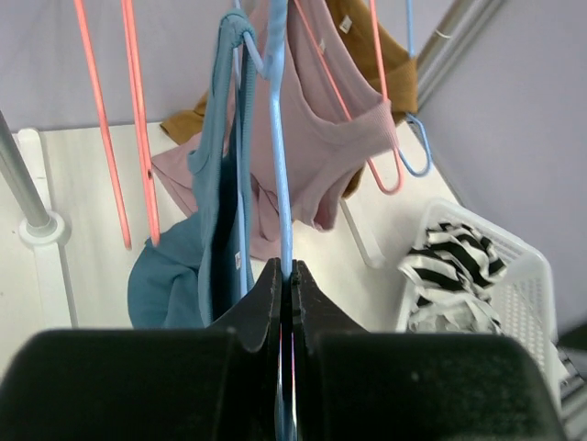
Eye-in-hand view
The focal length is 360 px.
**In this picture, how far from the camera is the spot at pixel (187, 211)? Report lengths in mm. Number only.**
605

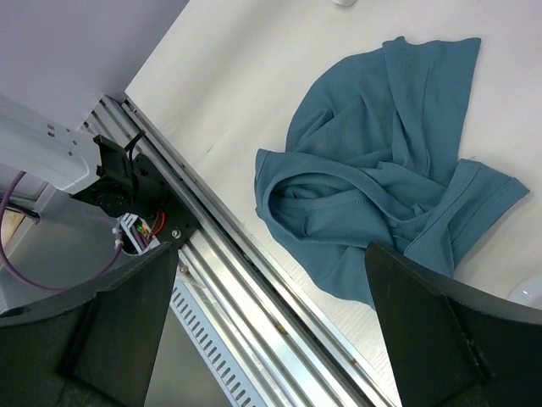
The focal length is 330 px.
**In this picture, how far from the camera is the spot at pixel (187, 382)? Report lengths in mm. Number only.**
452

